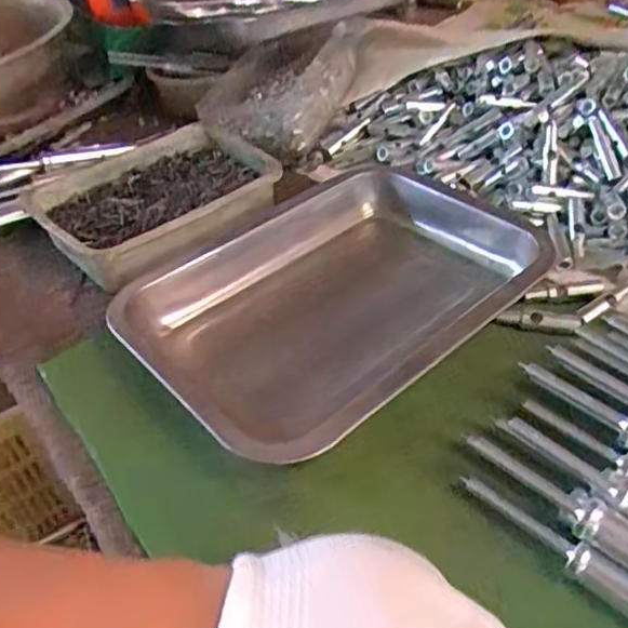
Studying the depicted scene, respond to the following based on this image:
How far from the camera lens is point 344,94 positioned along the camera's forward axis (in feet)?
2.049

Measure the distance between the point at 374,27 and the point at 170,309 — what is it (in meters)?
0.409

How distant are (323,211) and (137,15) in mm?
309

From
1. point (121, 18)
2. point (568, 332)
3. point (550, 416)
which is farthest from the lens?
point (121, 18)

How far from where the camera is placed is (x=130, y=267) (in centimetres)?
47.6

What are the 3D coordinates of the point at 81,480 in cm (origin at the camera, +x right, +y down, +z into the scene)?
(-12.6, 9.0, 35.9)

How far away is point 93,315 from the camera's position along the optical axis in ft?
1.483

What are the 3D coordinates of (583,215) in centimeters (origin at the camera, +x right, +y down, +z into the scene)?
(19.5, -7.1, 46.4)

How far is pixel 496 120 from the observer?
526mm

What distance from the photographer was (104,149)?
23.36 inches

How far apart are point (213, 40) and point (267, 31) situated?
0.051 metres

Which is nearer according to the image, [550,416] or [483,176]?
[550,416]

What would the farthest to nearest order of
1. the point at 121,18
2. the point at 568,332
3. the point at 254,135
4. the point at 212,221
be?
the point at 121,18
the point at 254,135
the point at 212,221
the point at 568,332

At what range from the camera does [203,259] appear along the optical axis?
45.2cm

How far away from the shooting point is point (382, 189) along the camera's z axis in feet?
1.681

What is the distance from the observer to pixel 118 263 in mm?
467

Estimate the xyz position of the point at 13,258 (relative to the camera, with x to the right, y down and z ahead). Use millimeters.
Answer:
(-238, -44, 521)

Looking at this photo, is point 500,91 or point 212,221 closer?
point 212,221

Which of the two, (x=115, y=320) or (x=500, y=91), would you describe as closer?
(x=115, y=320)

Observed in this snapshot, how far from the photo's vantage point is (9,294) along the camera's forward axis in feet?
1.592

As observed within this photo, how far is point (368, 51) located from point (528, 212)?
0.276m

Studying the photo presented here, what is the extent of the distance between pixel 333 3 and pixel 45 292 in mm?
374

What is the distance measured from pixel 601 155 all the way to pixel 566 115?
4.7 centimetres
